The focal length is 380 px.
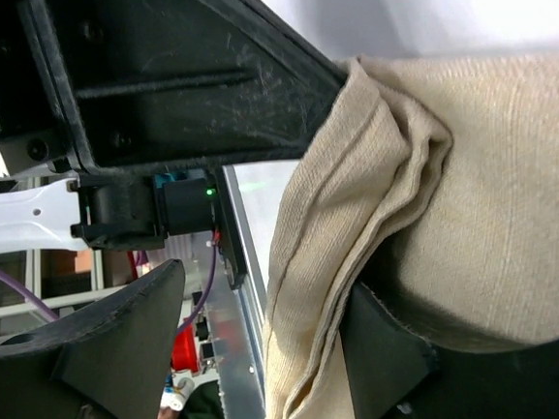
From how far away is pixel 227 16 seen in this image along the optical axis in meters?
0.09

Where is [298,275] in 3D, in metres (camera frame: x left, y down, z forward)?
(-0.006, 0.019, 0.111)

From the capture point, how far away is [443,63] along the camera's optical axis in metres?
0.09

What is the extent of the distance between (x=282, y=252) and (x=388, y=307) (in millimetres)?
34

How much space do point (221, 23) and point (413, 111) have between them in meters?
0.05

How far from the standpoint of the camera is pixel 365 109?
0.10 meters

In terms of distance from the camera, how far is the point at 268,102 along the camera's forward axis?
0.10m

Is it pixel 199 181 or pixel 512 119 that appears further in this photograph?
pixel 199 181

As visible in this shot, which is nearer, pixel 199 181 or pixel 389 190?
pixel 389 190

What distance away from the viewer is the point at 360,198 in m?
0.10

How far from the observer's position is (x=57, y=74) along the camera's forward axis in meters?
0.10

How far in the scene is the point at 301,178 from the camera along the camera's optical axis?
101 mm

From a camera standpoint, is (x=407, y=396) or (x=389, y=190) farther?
(x=389, y=190)

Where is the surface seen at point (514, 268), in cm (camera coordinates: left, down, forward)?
(-5.2, 1.3, 8.4)

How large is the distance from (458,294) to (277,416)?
0.271 feet

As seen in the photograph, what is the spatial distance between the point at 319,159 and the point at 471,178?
0.04 meters

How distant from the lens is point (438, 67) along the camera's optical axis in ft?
0.30

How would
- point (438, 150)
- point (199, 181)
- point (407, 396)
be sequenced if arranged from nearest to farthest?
point (407, 396) < point (438, 150) < point (199, 181)

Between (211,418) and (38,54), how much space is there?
1072 mm

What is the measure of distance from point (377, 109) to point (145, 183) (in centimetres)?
34.1

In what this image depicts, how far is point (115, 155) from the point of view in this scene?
11.0 centimetres

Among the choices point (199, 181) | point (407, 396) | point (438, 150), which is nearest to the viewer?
point (407, 396)

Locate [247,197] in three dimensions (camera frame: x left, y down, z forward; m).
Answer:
(0.027, -0.010, 0.330)
